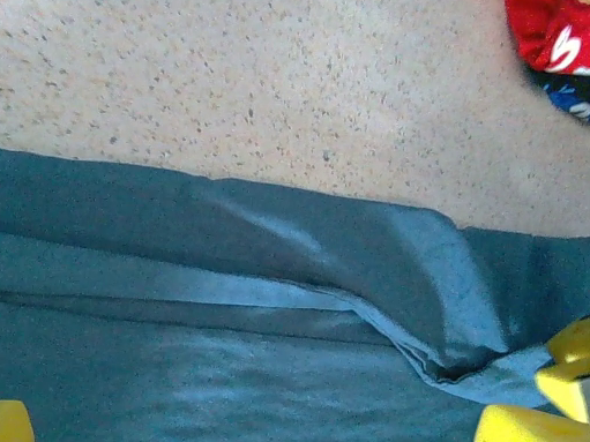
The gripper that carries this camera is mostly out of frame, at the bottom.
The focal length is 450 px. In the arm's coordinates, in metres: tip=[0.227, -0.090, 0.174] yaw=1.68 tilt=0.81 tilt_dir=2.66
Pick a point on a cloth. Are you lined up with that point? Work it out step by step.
Cloth: pixel (239, 359)
Where the gripper would land if lowered vertically: (98, 373)
Error right in the picture ~ 0.081 m
Error up in the picture ~ 0.005 m
Picture right, in the arm's axes = (cos(yaw), sin(yaw)) = (cos(1.68), sin(1.68)) = (-0.109, 0.994)
Picture up, in the arm's axes = (-sin(yaw), cos(yaw)) = (-0.994, -0.109)
Move = error right * picture right + error up * picture up = 0.081 * (-0.109, 0.994) + 0.005 * (-0.994, -0.109) = (-0.014, 0.080) m
Target = tip + move = (0.227, -0.090) + (-0.014, 0.080) = (0.213, -0.010) m
Distance to move = sqrt((-0.014)**2 + 0.080**2) = 0.081 m
Lined up (within 0.02 m)? 0.081 >= 0.02, so no
